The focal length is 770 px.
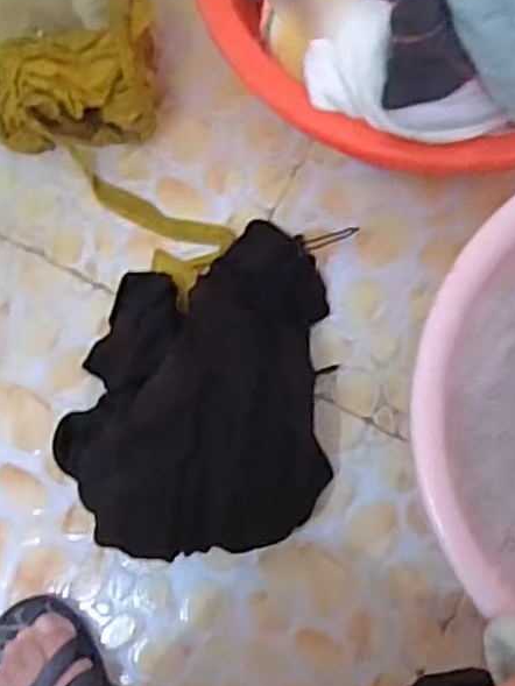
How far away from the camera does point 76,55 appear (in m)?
0.659

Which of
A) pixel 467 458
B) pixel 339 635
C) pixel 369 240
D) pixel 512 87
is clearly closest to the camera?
pixel 512 87

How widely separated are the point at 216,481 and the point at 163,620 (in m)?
0.157

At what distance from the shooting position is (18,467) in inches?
26.48

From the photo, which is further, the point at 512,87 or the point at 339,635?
the point at 339,635

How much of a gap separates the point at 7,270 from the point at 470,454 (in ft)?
1.436

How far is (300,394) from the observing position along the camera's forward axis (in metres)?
0.636

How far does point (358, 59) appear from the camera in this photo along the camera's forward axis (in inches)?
21.82

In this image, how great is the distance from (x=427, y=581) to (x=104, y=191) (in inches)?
17.72

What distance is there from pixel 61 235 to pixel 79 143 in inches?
3.29

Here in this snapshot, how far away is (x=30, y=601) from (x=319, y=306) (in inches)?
14.04

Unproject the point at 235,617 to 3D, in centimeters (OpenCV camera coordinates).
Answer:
(-1.8, 23.4, 63.2)

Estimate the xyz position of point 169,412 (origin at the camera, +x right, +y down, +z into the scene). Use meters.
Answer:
(-0.066, 0.053, 0.567)

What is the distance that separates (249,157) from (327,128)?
15.3 centimetres

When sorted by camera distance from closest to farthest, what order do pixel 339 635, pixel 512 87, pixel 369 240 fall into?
pixel 512 87
pixel 339 635
pixel 369 240

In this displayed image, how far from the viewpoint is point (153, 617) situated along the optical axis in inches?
25.15

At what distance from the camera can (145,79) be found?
0.670 metres

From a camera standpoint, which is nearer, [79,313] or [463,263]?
[463,263]

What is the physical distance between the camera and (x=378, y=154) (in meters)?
0.571

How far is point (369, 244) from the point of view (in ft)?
2.272

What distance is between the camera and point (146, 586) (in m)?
0.645

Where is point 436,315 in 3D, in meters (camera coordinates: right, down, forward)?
(0.122, -0.018, 0.528)
